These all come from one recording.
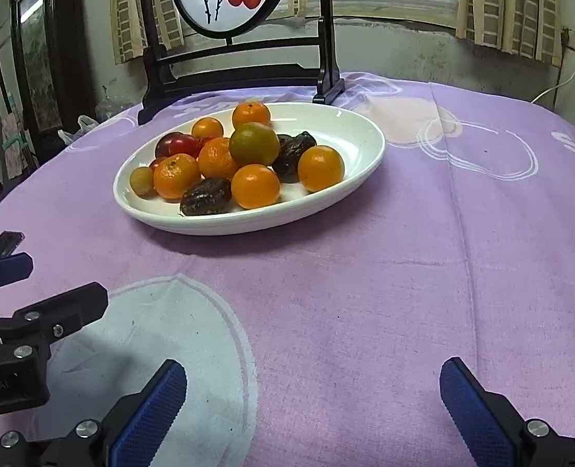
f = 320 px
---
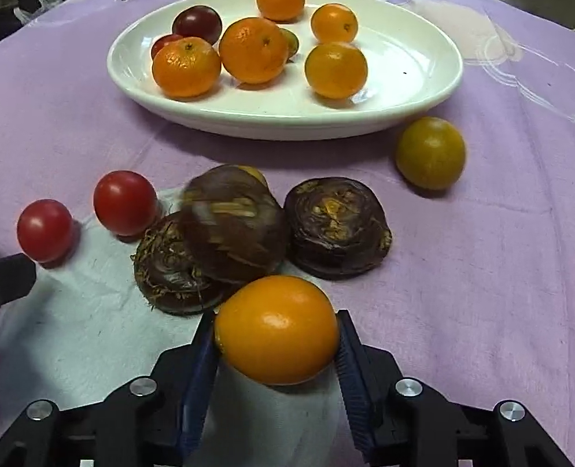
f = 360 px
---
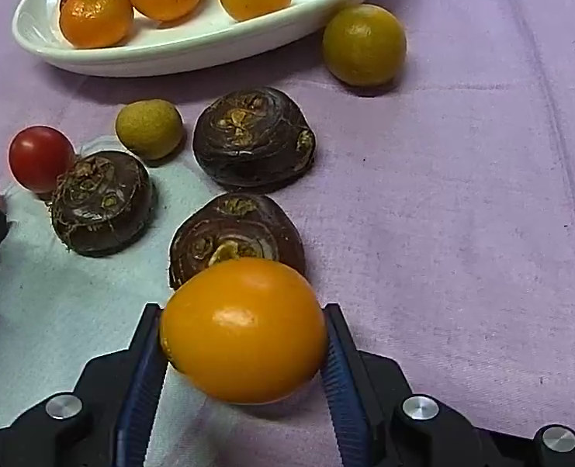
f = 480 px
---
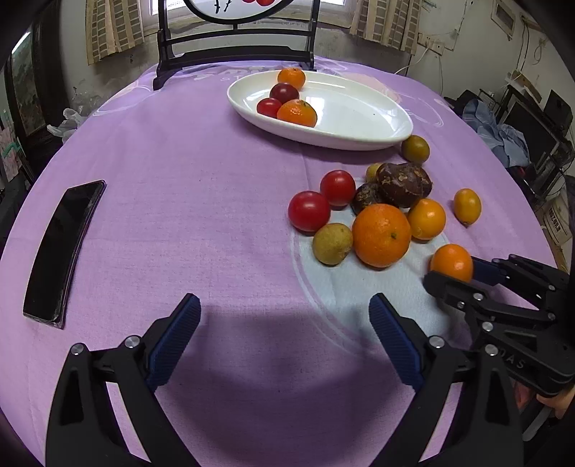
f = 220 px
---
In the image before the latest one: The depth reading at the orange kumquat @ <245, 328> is 10.1 centimeters.
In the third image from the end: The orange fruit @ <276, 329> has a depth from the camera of 10.1 centimeters.
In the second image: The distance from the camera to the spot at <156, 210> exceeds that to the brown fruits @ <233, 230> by 4.1 centimeters.
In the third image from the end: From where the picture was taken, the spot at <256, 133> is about 16.4 centimeters away.
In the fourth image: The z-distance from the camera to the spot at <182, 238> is 15.3 centimeters.
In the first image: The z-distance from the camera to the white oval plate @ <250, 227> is 20.5 centimeters.
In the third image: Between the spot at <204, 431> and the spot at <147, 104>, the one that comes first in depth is the spot at <204, 431>.
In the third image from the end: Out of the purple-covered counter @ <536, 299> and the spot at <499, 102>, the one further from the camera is the spot at <499, 102>.
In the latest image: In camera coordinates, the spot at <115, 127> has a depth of 23.8 centimeters.
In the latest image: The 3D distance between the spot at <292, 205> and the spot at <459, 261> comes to 13.1 centimeters.
